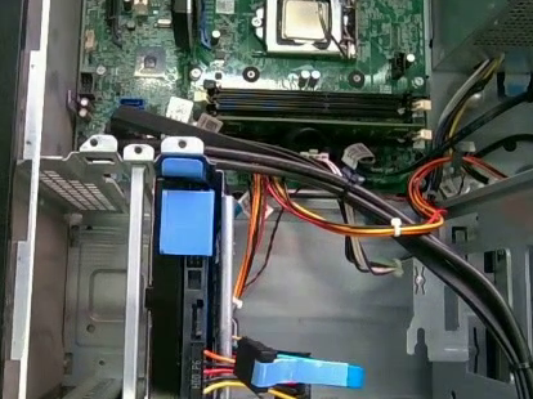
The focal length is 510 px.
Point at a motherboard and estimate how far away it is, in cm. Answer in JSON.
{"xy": [282, 34], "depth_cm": 35.5}
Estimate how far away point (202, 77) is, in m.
0.357
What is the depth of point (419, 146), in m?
0.354
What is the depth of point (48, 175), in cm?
24.2
